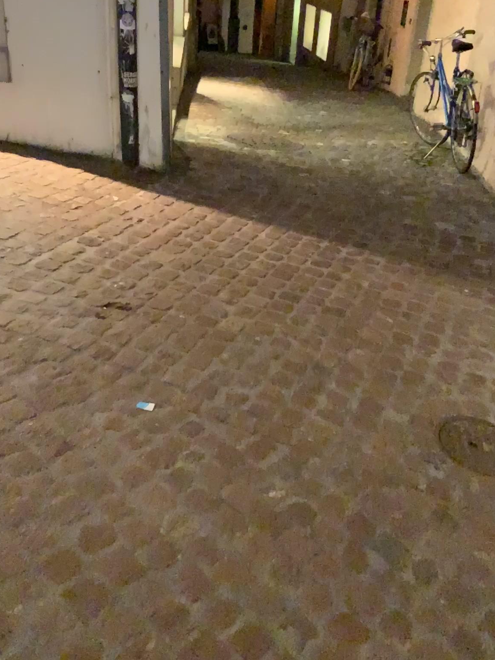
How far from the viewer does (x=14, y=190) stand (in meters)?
3.70

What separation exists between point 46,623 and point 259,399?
107cm

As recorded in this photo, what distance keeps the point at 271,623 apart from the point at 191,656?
20cm

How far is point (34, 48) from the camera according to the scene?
408cm

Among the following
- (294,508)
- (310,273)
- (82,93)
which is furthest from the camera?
(82,93)

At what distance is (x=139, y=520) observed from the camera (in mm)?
1763

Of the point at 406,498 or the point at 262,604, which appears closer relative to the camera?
the point at 262,604

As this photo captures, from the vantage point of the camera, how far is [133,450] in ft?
6.59

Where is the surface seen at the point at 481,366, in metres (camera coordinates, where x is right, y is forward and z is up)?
(0.93, 2.69, -0.15)

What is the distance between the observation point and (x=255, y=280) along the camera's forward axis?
3.13 meters

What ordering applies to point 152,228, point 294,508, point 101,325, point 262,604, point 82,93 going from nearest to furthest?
point 262,604, point 294,508, point 101,325, point 152,228, point 82,93

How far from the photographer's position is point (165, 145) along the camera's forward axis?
449 cm

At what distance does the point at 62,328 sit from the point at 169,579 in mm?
1230

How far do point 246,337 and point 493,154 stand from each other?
9.54 ft

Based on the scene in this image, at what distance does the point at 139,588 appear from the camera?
1.57 metres

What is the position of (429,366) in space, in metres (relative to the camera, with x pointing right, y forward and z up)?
(0.71, 2.65, -0.14)

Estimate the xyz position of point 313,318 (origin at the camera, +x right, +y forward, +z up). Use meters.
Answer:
(0.28, 2.87, 0.05)

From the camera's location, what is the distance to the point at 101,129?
429cm

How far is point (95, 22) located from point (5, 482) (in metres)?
3.11

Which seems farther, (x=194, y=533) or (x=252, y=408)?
(x=252, y=408)

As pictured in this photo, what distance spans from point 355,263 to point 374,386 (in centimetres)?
107

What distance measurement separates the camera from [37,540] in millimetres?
1647
